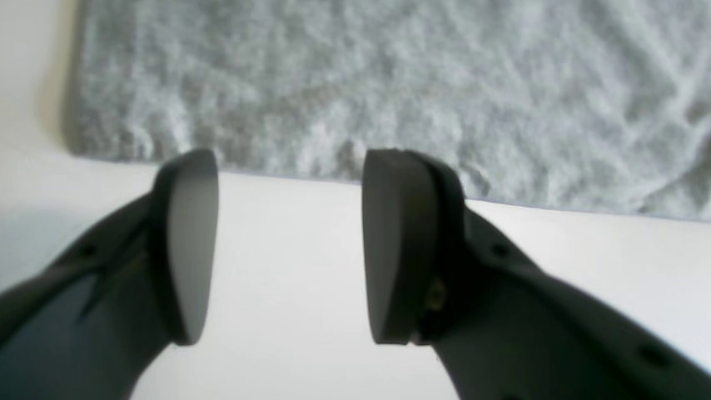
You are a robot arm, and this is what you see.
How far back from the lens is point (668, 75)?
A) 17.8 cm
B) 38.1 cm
A
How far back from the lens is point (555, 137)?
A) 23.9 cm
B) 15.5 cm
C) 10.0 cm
B
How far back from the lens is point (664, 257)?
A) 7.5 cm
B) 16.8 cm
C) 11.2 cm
B
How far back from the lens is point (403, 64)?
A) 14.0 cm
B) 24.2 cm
A
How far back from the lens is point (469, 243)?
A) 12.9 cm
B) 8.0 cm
B
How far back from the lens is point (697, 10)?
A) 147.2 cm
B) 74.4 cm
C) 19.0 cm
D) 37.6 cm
C
